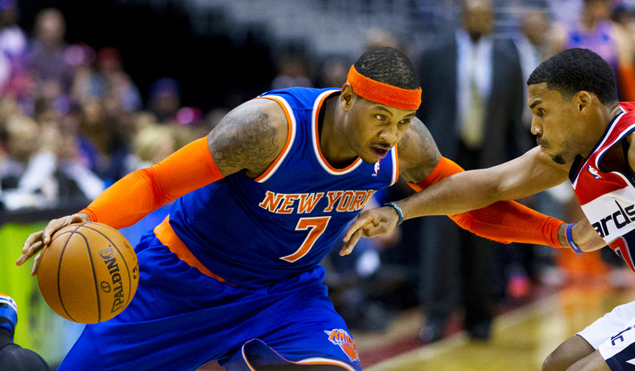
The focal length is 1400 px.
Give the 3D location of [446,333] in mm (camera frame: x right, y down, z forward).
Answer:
(1189, 1364, 12859)

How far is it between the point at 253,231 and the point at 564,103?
5.29 ft

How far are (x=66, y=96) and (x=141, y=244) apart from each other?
9873 millimetres

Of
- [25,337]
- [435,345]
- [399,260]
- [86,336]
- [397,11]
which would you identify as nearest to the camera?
[86,336]

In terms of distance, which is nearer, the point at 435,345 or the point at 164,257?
the point at 164,257

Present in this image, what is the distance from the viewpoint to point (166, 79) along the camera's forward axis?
2097cm

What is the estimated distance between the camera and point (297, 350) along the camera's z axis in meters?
6.30

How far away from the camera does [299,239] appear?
6668 millimetres

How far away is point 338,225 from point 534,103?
1275mm

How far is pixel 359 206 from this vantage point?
22.2 feet

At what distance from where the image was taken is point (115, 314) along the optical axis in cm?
587

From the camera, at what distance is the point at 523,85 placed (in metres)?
13.1

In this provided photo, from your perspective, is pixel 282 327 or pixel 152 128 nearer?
pixel 282 327

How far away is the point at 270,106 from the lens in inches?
242

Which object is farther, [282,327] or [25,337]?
[25,337]

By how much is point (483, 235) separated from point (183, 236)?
69.1 inches

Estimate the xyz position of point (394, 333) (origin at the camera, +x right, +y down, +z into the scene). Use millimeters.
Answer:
(700, 1357, 12789)

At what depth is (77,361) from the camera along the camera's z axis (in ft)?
20.9

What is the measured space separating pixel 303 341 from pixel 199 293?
62cm

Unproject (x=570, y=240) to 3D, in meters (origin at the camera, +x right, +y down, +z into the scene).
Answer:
(1.27, 0.28, 7.02)

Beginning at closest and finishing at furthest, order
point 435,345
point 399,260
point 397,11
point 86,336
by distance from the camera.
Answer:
point 86,336, point 435,345, point 399,260, point 397,11

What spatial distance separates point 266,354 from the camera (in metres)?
6.43

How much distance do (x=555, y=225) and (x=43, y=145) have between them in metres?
6.36
